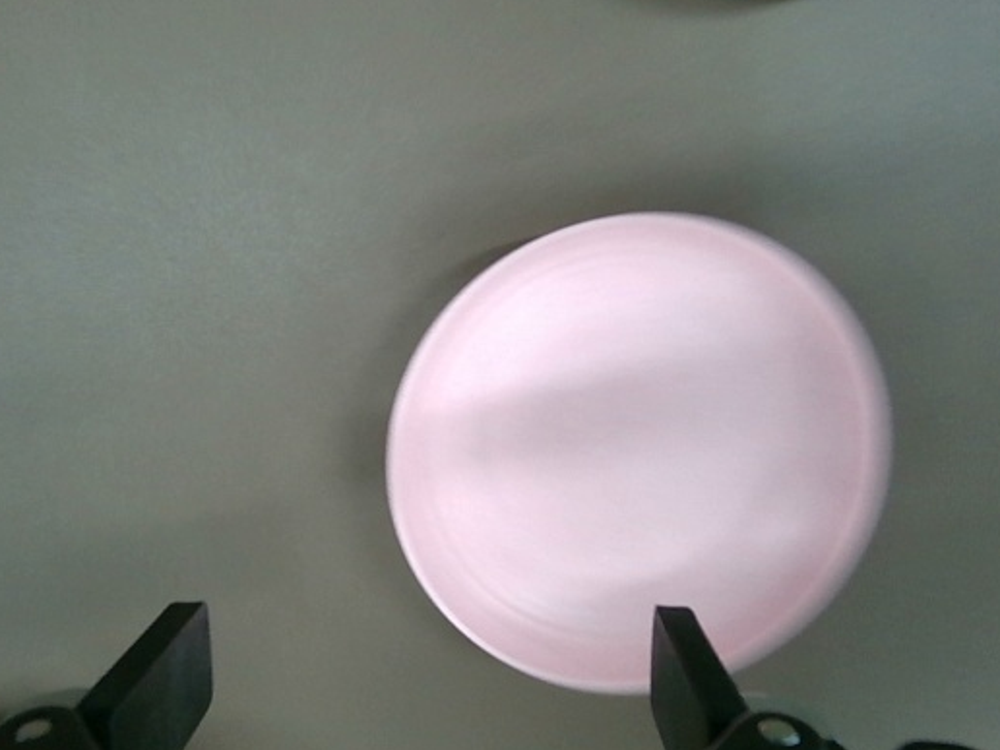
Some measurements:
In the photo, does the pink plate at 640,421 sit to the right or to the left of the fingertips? Right.
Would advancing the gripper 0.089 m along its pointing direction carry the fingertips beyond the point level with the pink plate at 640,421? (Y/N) N.
